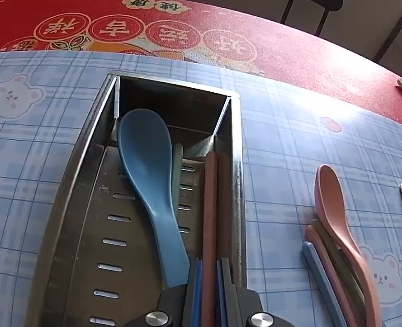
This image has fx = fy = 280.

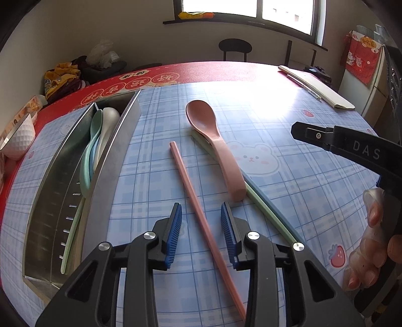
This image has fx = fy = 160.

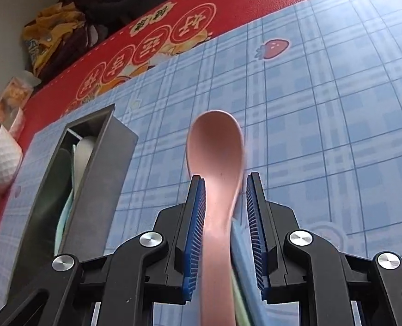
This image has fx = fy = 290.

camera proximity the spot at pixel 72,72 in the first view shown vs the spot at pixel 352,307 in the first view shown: The spot at pixel 352,307 in the first view shown
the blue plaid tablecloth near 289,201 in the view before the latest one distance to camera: 0.131 m
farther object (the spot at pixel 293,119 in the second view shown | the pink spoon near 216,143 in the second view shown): The spot at pixel 293,119 in the second view shown
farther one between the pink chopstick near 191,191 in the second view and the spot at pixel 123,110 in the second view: The spot at pixel 123,110 in the second view
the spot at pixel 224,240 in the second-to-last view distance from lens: 0.114 m
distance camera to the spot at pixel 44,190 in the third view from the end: 0.164 m
